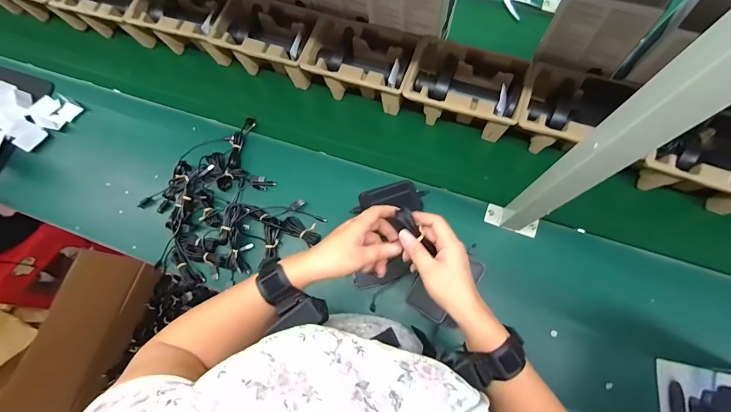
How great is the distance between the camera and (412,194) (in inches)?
27.44

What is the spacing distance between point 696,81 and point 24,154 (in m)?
1.207

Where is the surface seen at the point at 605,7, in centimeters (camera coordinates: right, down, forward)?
(40.3, -33.3, 56.1)

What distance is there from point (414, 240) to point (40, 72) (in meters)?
1.104

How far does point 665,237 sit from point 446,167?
0.473 m

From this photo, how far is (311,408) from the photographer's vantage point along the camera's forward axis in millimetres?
231

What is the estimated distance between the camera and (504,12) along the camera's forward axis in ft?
2.648

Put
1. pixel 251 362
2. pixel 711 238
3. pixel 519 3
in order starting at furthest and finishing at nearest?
pixel 519 3 > pixel 711 238 > pixel 251 362

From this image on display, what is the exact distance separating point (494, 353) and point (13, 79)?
123.7 cm

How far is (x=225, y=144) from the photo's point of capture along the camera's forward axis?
772 millimetres

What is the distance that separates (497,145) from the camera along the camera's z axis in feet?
2.539

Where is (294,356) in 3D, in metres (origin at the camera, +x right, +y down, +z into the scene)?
(-0.057, 0.121, 0.268)

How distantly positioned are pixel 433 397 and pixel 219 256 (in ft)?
1.779

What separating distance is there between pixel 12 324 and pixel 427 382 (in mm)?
1313

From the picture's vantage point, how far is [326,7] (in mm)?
744

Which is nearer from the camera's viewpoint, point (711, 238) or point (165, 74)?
point (711, 238)

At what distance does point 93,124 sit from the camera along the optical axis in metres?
0.827

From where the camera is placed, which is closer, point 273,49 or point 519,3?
point 273,49

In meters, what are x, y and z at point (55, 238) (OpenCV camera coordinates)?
(-1.001, 0.106, 1.079)

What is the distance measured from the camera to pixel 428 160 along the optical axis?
0.845 m

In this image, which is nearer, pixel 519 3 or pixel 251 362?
pixel 251 362

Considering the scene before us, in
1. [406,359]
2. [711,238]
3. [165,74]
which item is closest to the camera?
[406,359]

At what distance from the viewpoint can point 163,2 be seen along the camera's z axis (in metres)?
0.808
